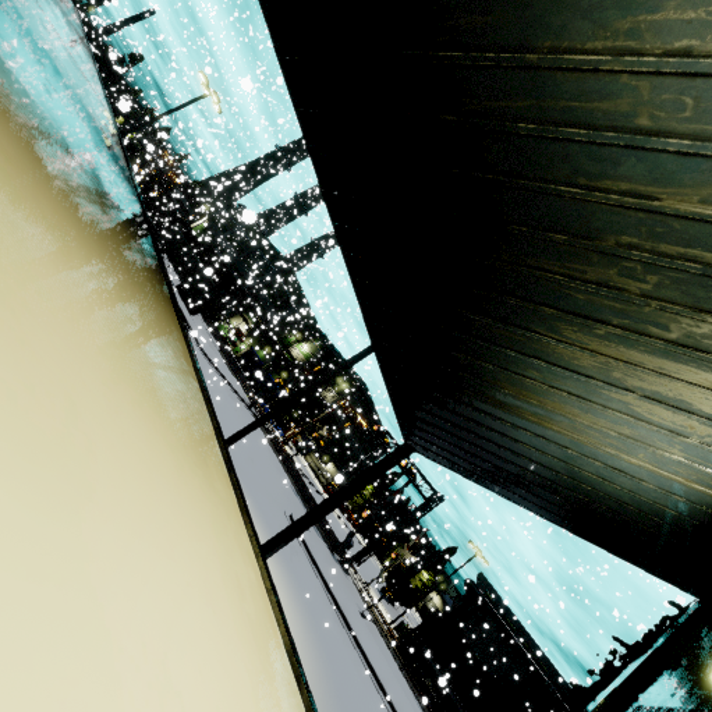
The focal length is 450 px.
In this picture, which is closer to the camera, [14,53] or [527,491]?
[14,53]

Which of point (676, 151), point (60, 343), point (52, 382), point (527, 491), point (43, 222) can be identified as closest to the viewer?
point (52, 382)

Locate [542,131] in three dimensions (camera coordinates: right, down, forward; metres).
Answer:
(1.44, -1.72, 3.37)

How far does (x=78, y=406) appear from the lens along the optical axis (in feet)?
3.95

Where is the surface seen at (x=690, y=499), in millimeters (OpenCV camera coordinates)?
(4456, 1910, 5735)

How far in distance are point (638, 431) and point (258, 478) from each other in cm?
2200

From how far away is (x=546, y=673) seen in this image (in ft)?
143

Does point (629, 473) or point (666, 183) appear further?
point (629, 473)

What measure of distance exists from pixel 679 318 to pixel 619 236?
0.98 m

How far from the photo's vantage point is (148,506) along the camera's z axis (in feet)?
4.16

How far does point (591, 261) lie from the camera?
13.0 feet

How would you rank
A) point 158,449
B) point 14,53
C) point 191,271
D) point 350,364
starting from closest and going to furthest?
1. point 158,449
2. point 14,53
3. point 350,364
4. point 191,271

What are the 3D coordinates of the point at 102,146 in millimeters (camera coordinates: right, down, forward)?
(-2071, -1714, 3761)

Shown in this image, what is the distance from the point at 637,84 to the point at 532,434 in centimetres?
513

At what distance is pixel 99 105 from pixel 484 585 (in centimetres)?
5522

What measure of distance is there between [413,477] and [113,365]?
36.1m

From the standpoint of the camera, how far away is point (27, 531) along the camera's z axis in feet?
2.66

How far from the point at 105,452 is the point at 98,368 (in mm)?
350

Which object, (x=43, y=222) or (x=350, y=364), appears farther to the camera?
(x=350, y=364)

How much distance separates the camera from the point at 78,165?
264cm

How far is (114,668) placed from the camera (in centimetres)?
83

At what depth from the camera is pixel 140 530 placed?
116 cm

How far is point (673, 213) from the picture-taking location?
10.6 ft
